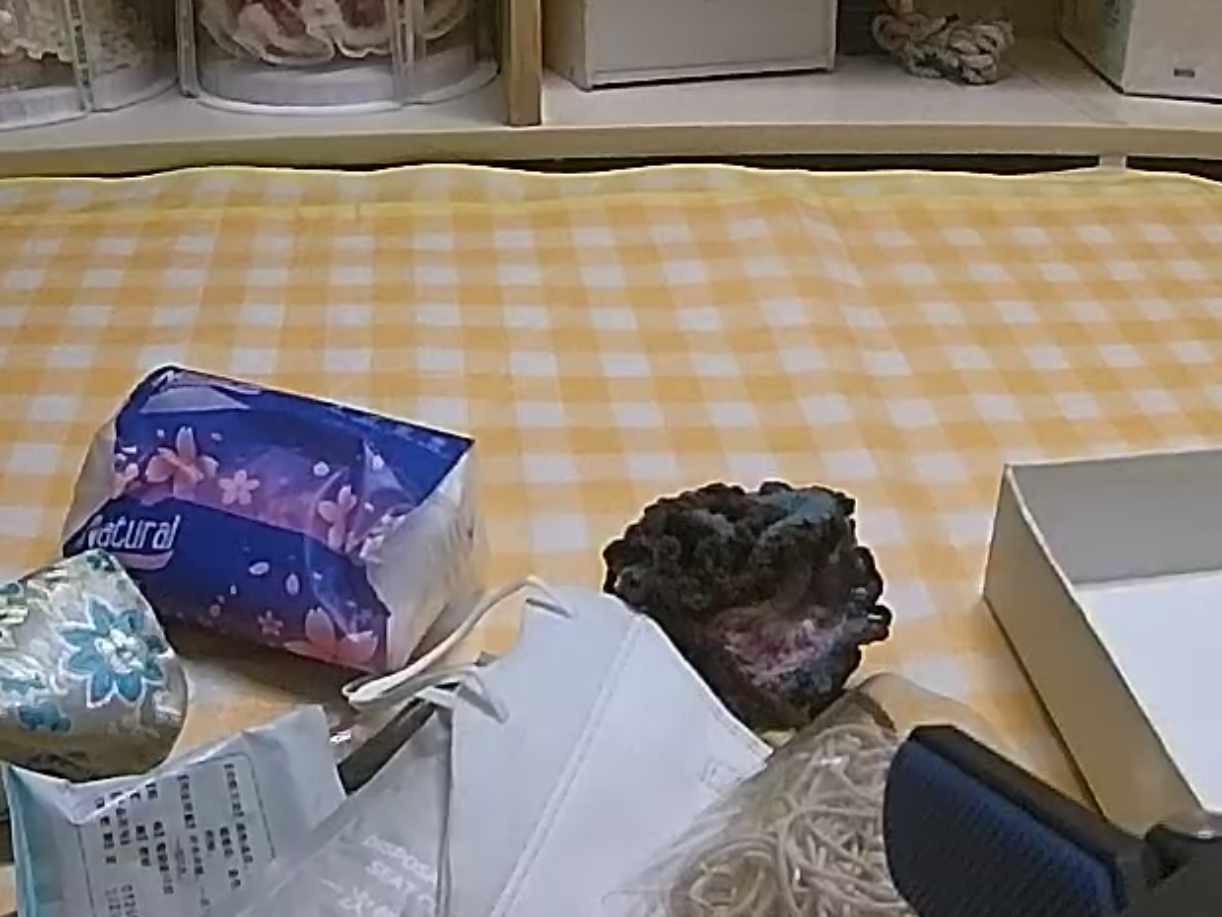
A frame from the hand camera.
Told to pick the object farther left in the photo, which should the robot choose: the white face mask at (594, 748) or the floral pouch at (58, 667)? the floral pouch
One statement says the floral pouch is right of the image centre; another says it is left. Which should be accepted, the first or the second? the second
Scanning the image column by column from right to left, which do you reach first, the purple tissue pack or the white face mask? the white face mask
If the image is read out row by row starting from the top, is the purple tissue pack reached before the floral pouch? yes
If a horizontal line sweeps up the photo from its bottom edge, which would it touch first, the purple tissue pack or the white face mask? the white face mask
